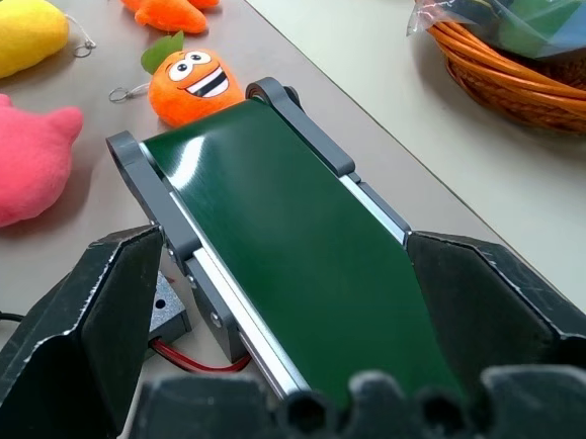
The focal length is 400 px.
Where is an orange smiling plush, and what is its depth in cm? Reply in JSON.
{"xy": [193, 86], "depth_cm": 29.4}
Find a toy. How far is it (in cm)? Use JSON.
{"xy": [4, 155], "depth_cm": 24.5}
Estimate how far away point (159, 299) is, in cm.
20.9
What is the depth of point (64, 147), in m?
0.265
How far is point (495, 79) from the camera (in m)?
0.309
